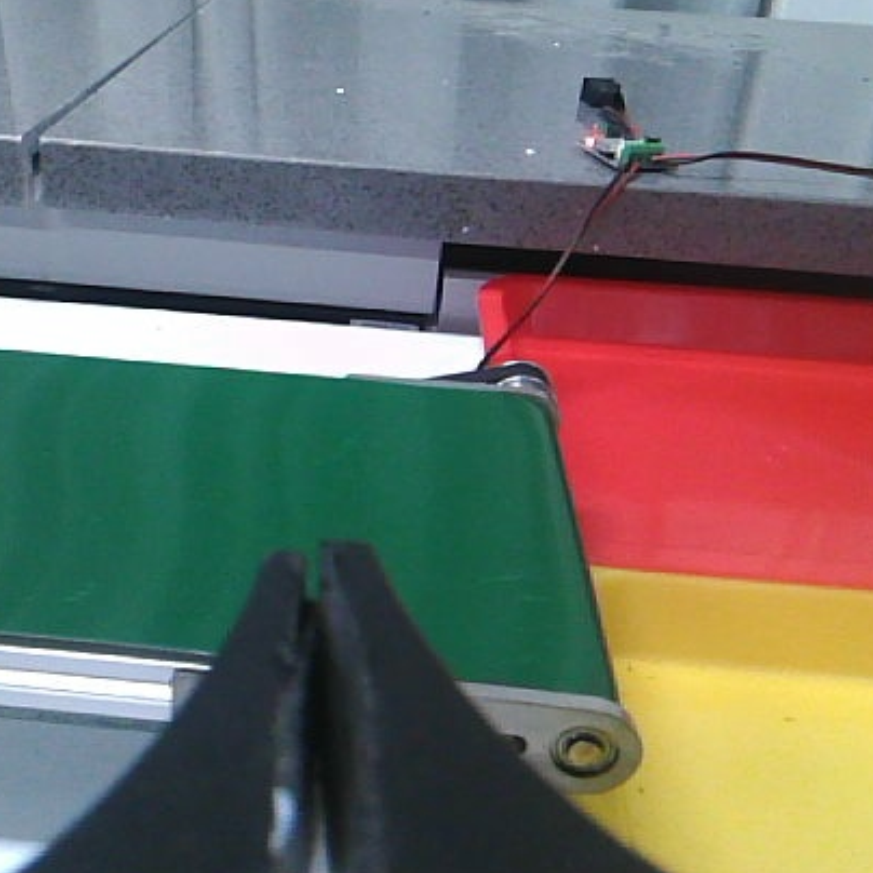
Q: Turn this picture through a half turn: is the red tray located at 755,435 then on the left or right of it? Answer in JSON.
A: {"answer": "left"}
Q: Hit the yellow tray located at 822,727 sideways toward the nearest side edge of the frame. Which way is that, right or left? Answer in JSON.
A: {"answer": "right"}
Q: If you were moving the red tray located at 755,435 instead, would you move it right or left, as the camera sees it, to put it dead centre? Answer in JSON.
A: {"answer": "left"}
